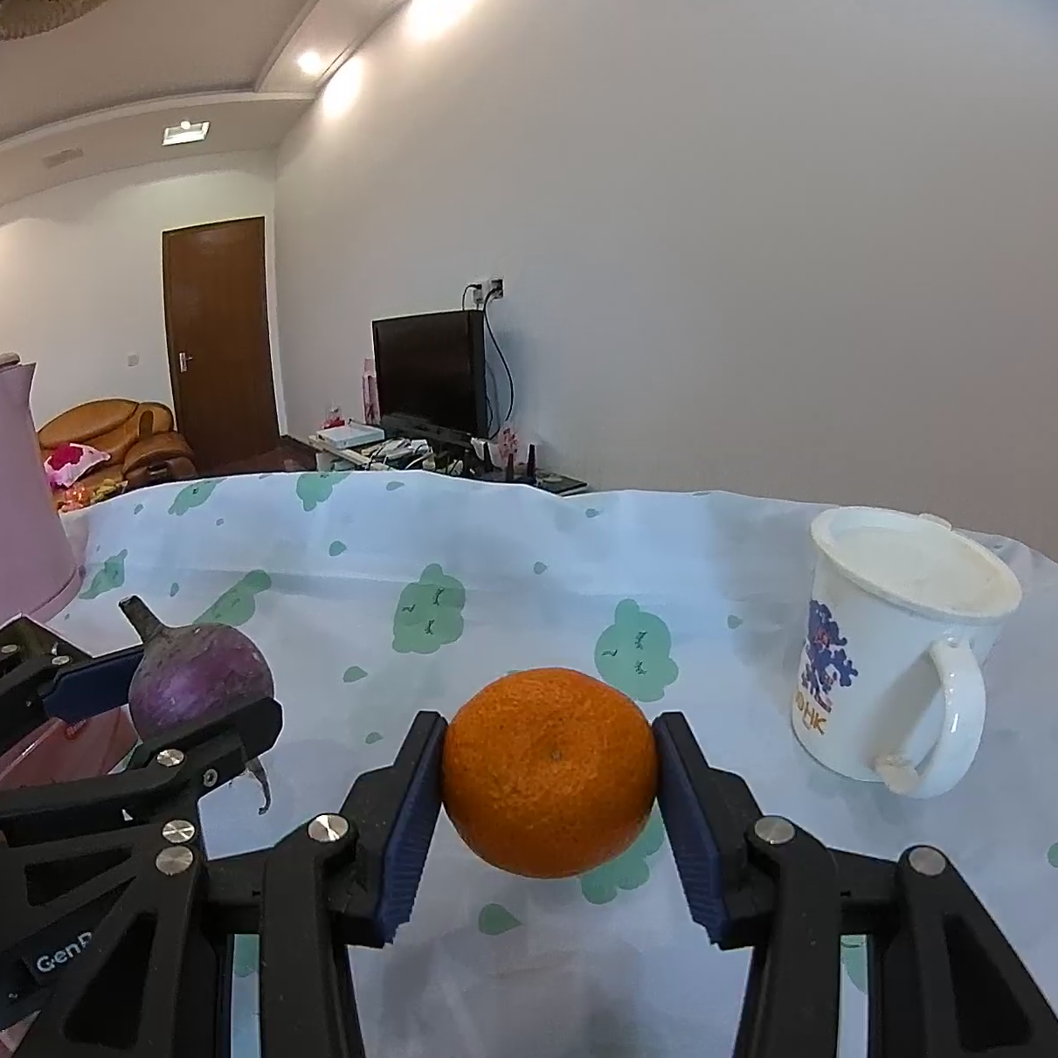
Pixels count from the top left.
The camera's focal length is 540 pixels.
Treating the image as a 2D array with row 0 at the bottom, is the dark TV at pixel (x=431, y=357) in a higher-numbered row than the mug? yes
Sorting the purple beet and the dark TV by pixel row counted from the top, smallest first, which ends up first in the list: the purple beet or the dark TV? the dark TV
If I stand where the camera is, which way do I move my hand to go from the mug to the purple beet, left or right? left
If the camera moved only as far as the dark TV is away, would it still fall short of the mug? no
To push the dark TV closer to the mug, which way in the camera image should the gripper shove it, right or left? right
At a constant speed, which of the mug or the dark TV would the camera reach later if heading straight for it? the dark TV
